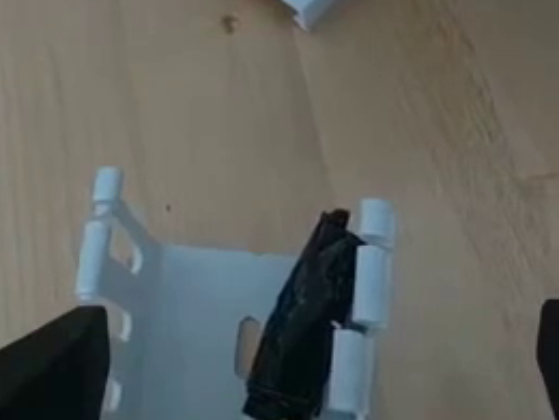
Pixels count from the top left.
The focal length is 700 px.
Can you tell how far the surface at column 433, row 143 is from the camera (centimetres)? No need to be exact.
Approx. 17 centimeters.
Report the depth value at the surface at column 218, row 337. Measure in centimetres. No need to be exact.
Approx. 16 centimeters.
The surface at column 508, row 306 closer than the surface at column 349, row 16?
Yes.
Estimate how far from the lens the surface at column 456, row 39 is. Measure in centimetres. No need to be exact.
Approx. 18 centimeters.
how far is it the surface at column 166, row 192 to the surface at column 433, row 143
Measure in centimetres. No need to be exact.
Approx. 7 centimeters.
